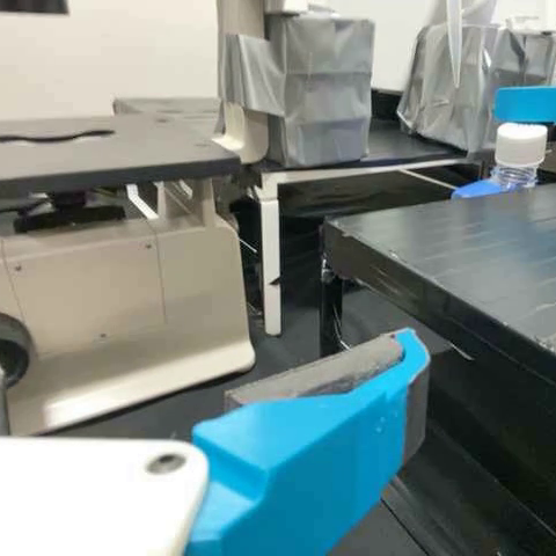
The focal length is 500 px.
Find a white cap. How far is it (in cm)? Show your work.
Pixel: (521, 144)
Opposite edges: (519, 167), (522, 124)
Size in the image = sqrt((522 - 519)^2 + (167 - 124)^2) = 43 px
Actual size: about 3.3 cm
Distance from the camera = focal length * actual size / size in the image = 500 * 3.3 / 43 = 38.4 cm
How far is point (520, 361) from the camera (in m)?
0.200
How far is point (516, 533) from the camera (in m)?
0.261
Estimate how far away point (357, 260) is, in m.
0.287
